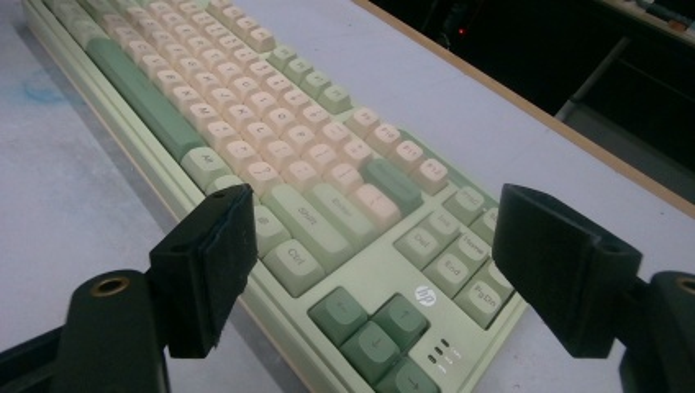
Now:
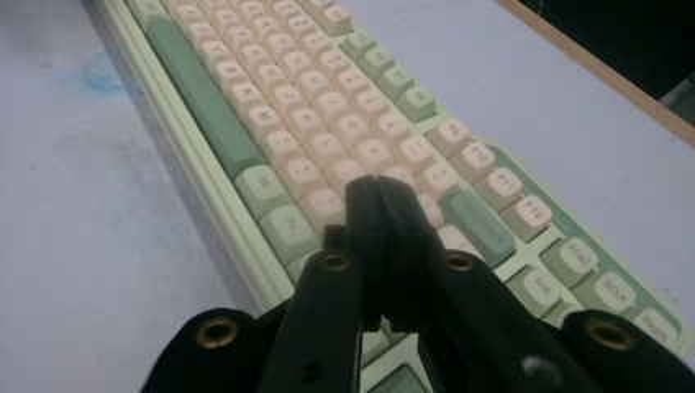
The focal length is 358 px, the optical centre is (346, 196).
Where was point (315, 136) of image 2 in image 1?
[250, 124]
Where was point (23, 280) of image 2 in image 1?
out of view
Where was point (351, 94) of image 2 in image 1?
[278, 93]
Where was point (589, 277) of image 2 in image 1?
[480, 216]
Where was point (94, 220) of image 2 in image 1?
[45, 206]
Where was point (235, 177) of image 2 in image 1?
[181, 158]
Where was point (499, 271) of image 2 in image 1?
[412, 216]
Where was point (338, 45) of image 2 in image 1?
[265, 58]
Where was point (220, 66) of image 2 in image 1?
[160, 73]
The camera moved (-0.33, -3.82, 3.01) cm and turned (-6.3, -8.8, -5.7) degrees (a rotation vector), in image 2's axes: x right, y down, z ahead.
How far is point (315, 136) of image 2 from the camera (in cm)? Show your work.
Match in image 1: (250, 124)
Lens distortion: small
Without the rotation = (250, 124) rotated by (6.3, 8.8, 5.7) degrees = (315, 78)
Parallax in y = 78 − 136 = -58 px
Pixels from centre = 78 − 196 = -118 px
Depth = (focal length × move down − pixels from centre × move ahead) ÷ parallax = (358 × (-3.82) − (-118) × 3.01) ÷ (-58) = (-1367.56 − (-355.18)) ÷ (-58) = -1012.38 ÷ (-58) = 17.5 cm
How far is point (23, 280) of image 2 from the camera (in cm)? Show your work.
Match in image 1: out of view, so can't triangulate
Depth ≈ 13.5 cm
